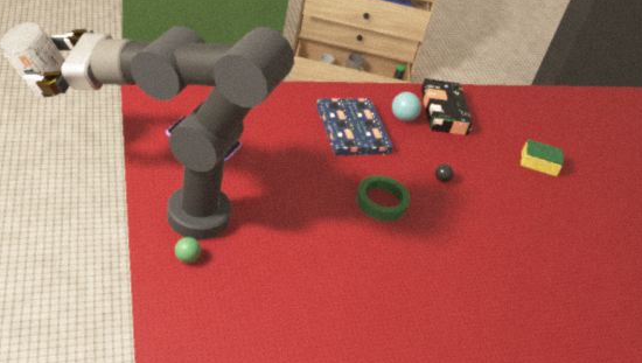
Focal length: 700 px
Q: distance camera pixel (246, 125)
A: 4.9 ft
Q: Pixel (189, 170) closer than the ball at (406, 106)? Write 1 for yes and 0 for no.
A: 1
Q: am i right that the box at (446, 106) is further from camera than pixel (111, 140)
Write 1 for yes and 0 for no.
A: 0
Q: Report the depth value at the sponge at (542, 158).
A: 5.1 ft
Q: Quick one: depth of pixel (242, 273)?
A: 4.0 ft
